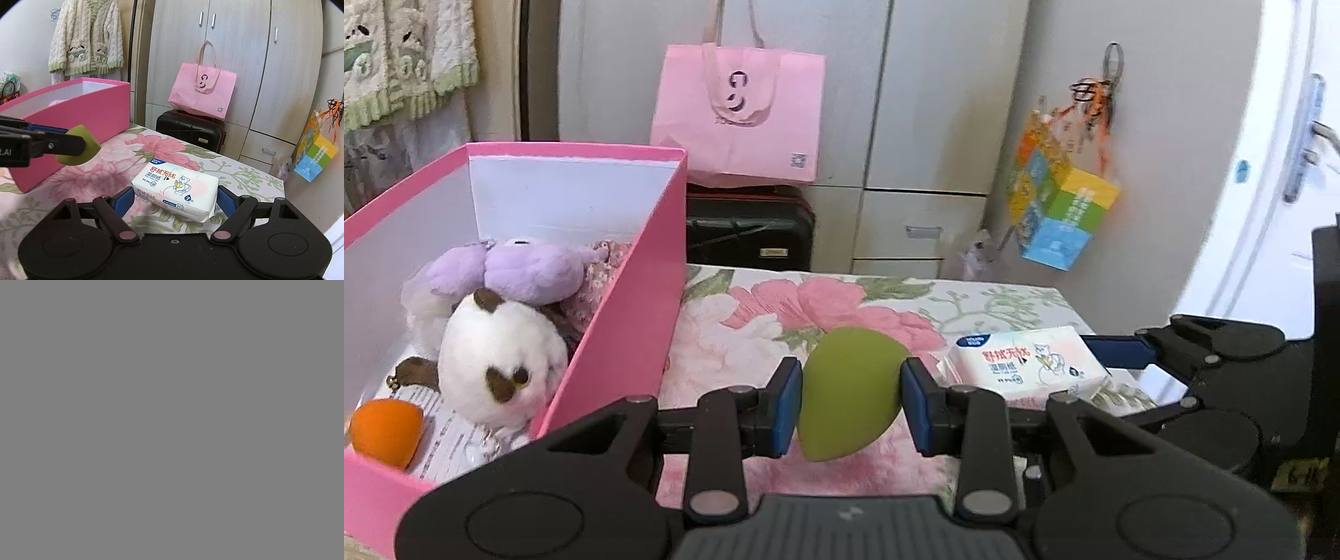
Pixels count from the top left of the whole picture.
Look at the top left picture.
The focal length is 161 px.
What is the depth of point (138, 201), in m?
0.204
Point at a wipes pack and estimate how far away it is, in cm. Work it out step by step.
Location: (175, 190)
Endpoints: (169, 211), (182, 166)
Span in pixels = √((182 - 169)² + (211 - 166)²) = 47 px
Real span ≈ 4.1 cm
Depth = focal length · real span / span in pixels = 161 · 4.1 / 47 = 14.0 cm
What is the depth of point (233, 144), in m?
0.977
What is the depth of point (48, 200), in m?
0.169
